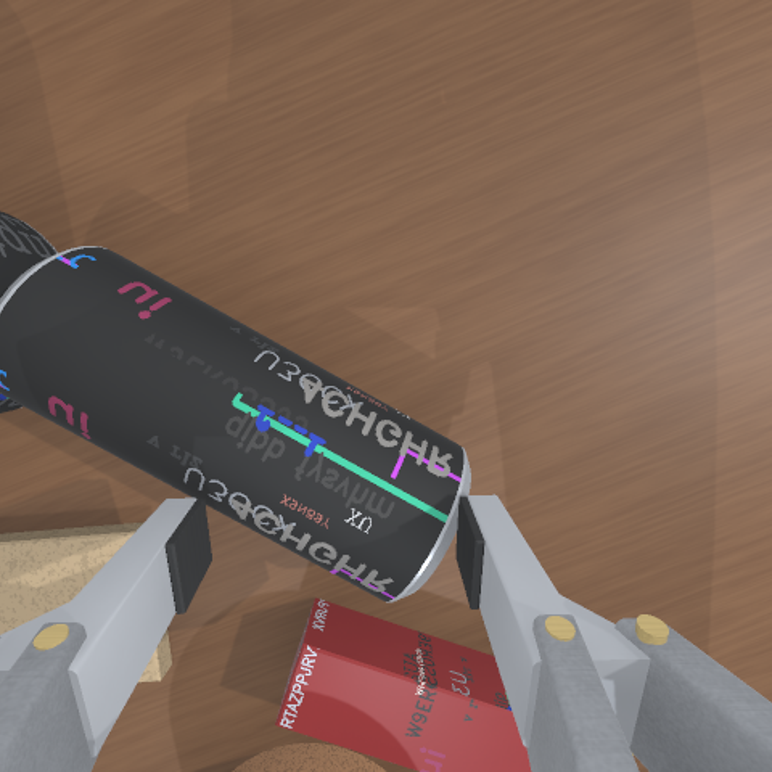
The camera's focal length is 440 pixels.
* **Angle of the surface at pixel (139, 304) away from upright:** 42°
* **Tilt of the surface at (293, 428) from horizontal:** 26°
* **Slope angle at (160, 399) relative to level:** 5°
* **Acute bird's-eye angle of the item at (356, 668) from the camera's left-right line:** 19°
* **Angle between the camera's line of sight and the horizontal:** 85°
